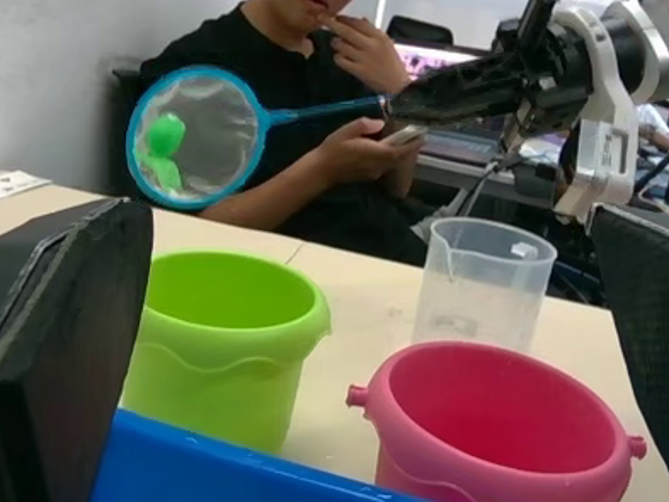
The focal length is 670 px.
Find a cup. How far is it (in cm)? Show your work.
Pixel: (511, 269)
Edge pixels: (424, 276), (542, 296)
Span in the image = sqrt((542 - 424)^2 + (296 - 276)^2) = 120 px
Real span ≈ 6.5 cm
Depth = focal length * real span / span in the image = 670 * 6.5 / 120 = 36.3 cm
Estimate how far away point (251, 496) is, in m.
0.22
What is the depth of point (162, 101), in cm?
35.8
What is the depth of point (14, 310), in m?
0.06
